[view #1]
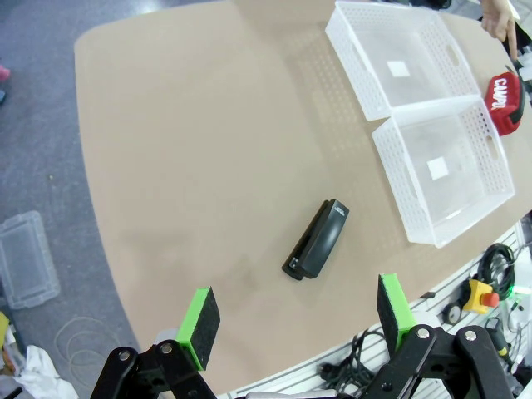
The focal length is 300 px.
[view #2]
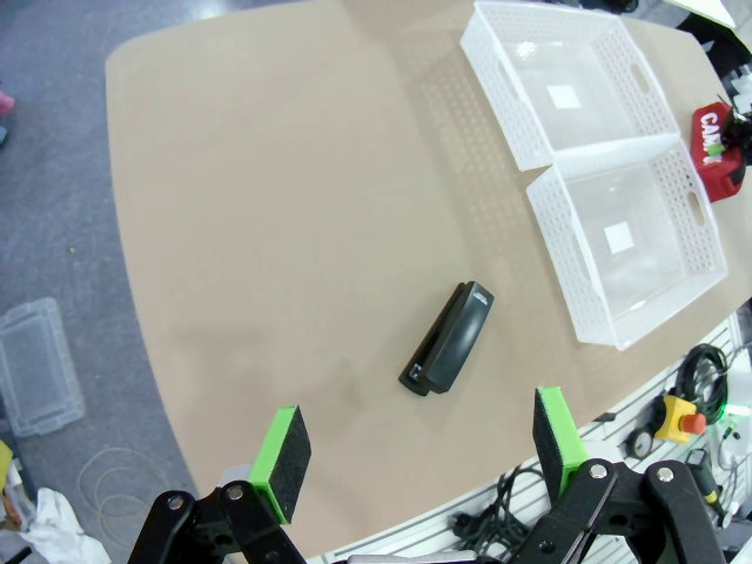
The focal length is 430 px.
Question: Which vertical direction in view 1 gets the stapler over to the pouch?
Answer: up

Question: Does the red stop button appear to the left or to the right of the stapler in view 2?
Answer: right

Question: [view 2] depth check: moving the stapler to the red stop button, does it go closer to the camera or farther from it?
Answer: farther

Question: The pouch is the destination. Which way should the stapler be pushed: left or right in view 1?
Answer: right

